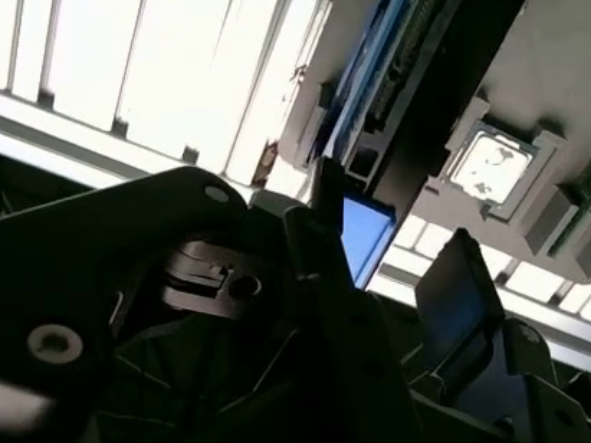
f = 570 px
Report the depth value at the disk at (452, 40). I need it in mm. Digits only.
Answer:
136
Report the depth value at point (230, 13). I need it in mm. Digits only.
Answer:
289
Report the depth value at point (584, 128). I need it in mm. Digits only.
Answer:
288
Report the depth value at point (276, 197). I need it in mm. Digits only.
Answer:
130
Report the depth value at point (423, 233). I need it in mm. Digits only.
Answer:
334
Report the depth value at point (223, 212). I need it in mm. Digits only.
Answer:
107
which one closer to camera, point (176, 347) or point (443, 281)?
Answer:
point (443, 281)
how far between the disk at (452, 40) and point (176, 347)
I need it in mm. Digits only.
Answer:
1348
